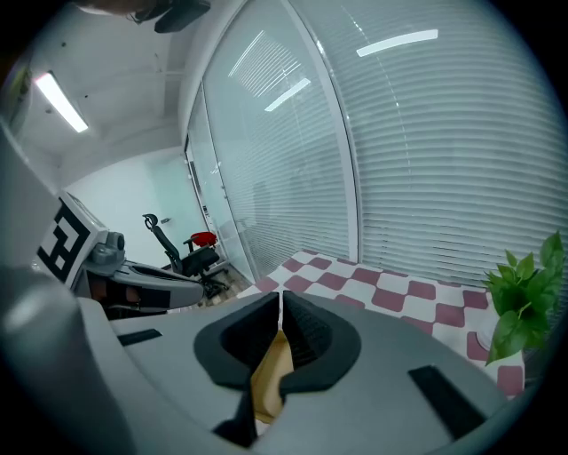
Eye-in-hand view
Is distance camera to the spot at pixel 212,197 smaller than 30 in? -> No
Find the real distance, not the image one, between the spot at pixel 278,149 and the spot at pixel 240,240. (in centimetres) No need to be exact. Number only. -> 96
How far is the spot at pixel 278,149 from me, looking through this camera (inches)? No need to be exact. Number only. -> 22
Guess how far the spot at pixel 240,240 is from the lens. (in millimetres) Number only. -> 1278
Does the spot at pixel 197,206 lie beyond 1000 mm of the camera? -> Yes
